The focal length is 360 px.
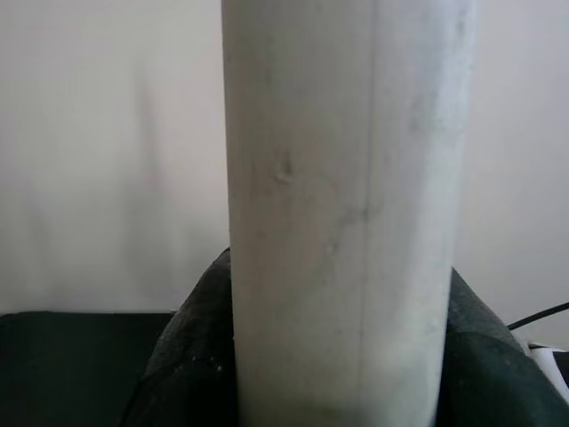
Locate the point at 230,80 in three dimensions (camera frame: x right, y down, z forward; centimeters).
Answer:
(-0.9, -2.2, 6.1)

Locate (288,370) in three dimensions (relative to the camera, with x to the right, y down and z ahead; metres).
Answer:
(0.000, 0.025, 0.057)

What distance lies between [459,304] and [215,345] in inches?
1.79

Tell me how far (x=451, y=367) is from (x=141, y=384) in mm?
51

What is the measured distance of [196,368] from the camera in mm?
58

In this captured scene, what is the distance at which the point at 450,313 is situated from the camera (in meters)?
0.067

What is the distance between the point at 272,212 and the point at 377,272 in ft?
0.064

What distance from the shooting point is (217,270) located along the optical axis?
81 mm

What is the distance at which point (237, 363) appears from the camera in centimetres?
6.3

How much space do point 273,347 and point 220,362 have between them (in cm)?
1.0

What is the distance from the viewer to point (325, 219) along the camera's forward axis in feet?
0.190

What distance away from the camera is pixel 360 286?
0.188 feet

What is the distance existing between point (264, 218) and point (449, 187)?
0.031 meters

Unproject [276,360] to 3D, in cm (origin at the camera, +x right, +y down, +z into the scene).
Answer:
(-0.2, 2.3, 5.7)

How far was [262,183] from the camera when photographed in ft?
0.199

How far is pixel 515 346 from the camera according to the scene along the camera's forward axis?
6.1cm

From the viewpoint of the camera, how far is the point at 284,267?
0.195 feet
